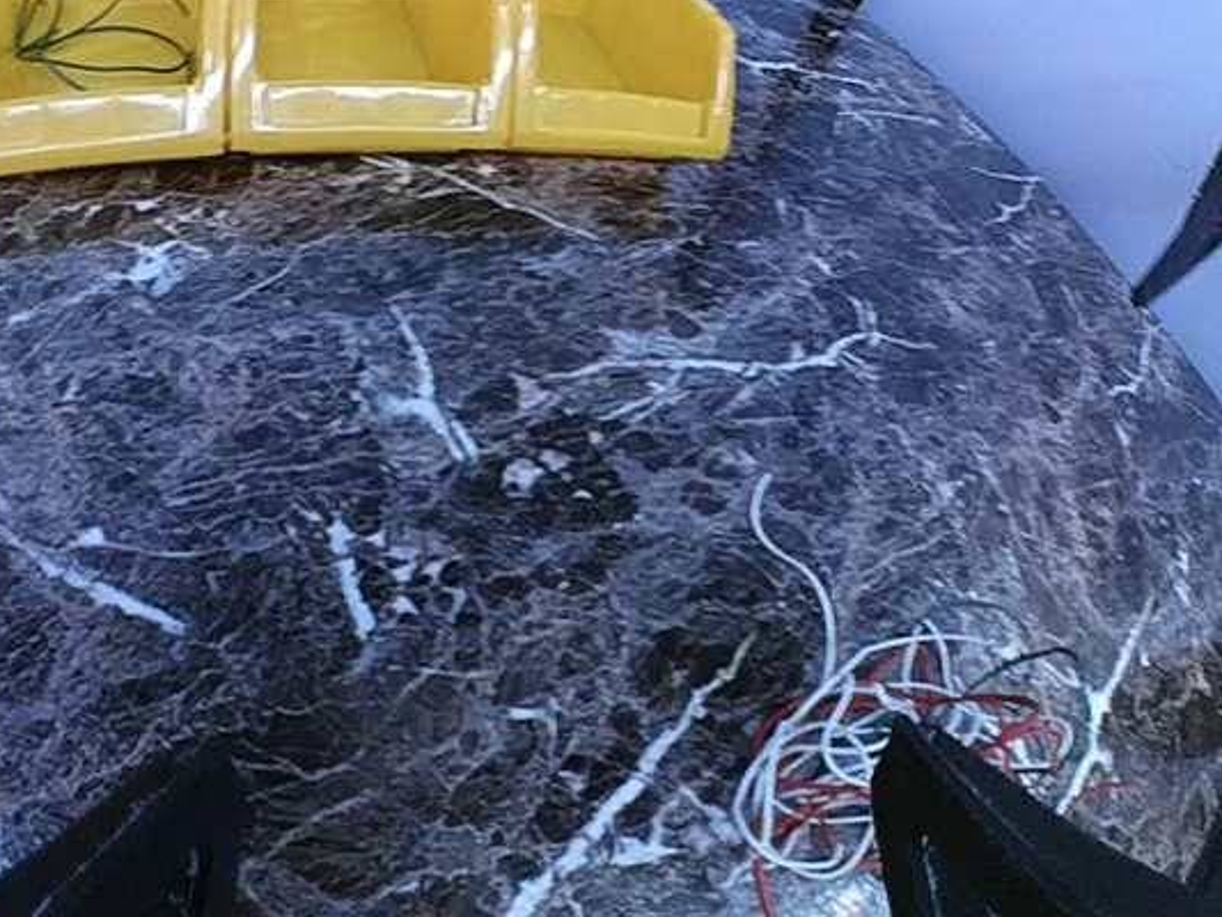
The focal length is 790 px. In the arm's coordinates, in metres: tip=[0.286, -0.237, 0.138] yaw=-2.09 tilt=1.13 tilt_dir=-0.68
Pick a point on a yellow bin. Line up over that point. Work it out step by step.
Yellow bin: at (19, 120)
Where the gripper would land: (413, 848)
Offset right in the picture ~ -0.184 m
Offset up in the picture ~ 0.213 m
Picture right, in the arm's axes = (cos(yaw), sin(yaw)) = (cos(-2.09), sin(-2.09)) = (-0.496, -0.868)
Picture up, in the arm's axes = (-sin(yaw), cos(yaw)) = (0.868, -0.496)
Move = offset right * picture right + offset up * picture up = -0.184 * (-0.496, -0.868) + 0.213 * (0.868, -0.496) = (0.276, 0.054) m
New position = tip + move = (0.286, -0.237) + (0.276, 0.054) = (0.562, -0.183) m
Distance to move = sqrt(0.276**2 + 0.054**2) = 0.281 m
Lined up before the move (within 0.02 m)? 0.281 >= 0.02, so no
